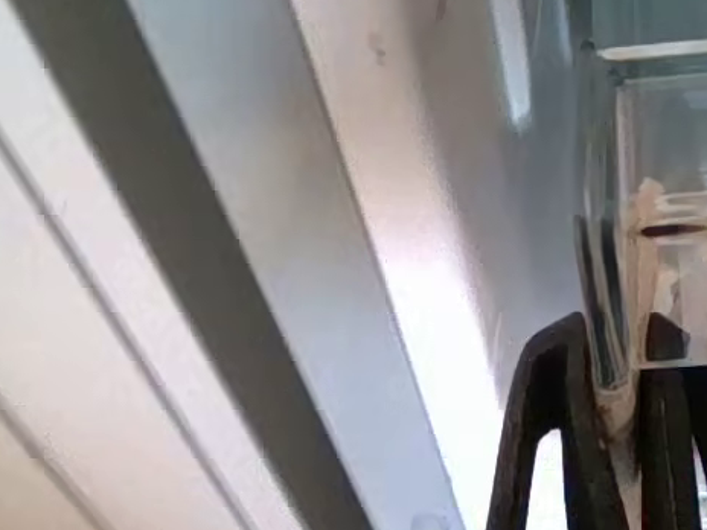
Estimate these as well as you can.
Prompt: Is it the surface at (29, 180) or the surface at (49, 475) that's farther from the camera? Tell me briefly.
Response: The surface at (49, 475) is further.

Prompt: Find the distance between the surface at (51, 355) and the camera. Tell me briefly.
Response: Depth: 29 centimeters.

Prompt: Determine whether the surface at (67, 273) is positioned farther from the camera than the surface at (90, 460). Reply YES or NO.
Response: NO

Prompt: what is distance between the surface at (226, 501) and the surface at (51, 355)
Tell me briefly.
Response: The distance is about 8 centimeters.

Prompt: distance from camera to the surface at (34, 495)? Tell me briefly.
Response: 34 centimeters.

Prompt: How far is the surface at (226, 501) from me, looking through this camera? Tell me briefly.
Response: Maybe 33 centimeters.

Prompt: Estimate the real-world distance between the surface at (29, 180) and the surface at (49, 475). Tell me briefly.
Response: Just about 12 centimeters.

